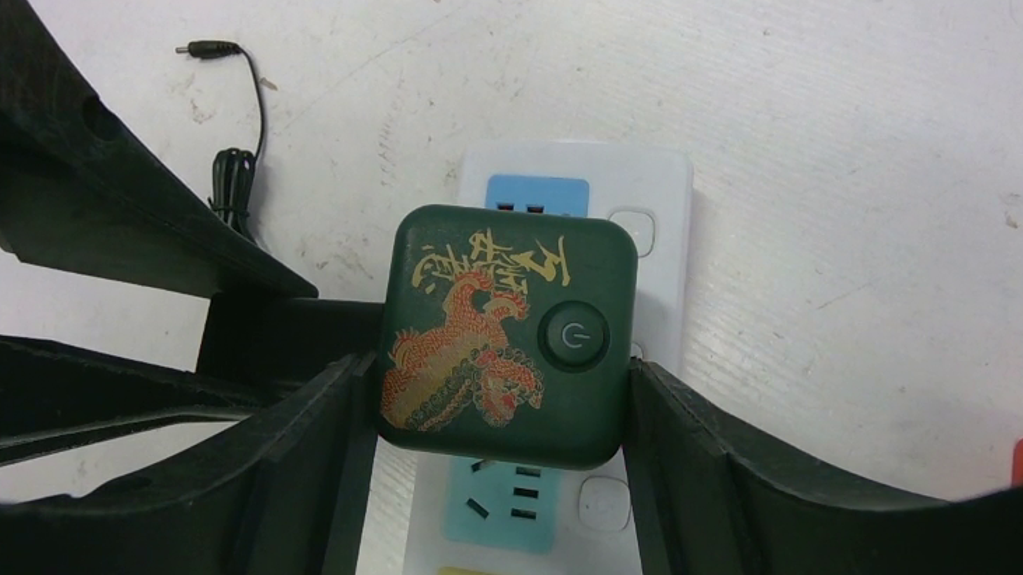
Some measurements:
Width-wise, the green block comes in at 5.4 cm.
